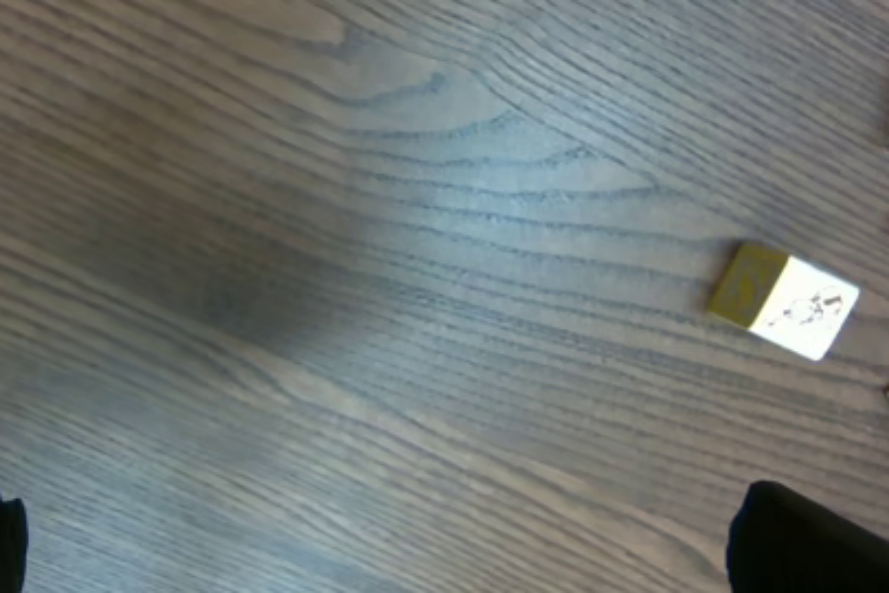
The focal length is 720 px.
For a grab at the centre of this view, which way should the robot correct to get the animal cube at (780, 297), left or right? right
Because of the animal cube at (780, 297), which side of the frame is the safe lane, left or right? left
